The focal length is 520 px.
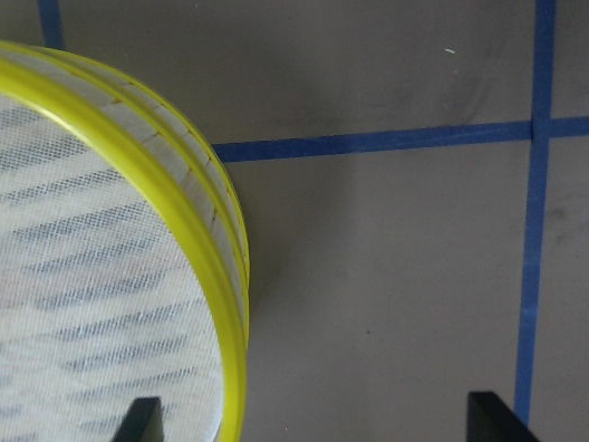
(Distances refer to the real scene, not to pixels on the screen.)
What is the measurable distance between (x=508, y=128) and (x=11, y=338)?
0.817 ft

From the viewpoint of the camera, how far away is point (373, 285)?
0.290m

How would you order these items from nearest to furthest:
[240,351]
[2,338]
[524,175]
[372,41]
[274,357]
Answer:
[240,351] < [2,338] < [372,41] < [524,175] < [274,357]

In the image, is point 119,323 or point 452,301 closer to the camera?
point 119,323

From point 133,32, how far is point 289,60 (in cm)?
7.7

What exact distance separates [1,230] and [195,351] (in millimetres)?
85

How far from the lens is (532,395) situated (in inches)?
12.38

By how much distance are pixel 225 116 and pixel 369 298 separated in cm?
12.8

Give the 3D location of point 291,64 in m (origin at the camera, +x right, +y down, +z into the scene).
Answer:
(-0.001, -0.078, 0.254)

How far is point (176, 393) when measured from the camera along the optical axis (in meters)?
0.205

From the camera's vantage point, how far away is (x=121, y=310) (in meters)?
0.195

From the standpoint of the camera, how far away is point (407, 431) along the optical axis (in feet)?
1.042

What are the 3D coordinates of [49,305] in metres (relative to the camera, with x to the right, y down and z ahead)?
(-0.093, 0.032, 0.194)

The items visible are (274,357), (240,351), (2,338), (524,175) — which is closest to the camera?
(240,351)

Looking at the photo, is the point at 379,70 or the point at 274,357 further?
the point at 274,357

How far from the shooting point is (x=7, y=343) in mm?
196

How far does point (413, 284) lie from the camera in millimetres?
291

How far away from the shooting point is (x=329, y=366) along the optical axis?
0.303 m

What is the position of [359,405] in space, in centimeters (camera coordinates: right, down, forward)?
(3.9, 11.0, 31.1)

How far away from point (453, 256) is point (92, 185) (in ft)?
0.637

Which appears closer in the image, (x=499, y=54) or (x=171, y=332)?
(x=171, y=332)

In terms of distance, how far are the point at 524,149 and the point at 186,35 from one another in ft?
0.597

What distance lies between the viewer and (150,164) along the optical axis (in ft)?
0.483
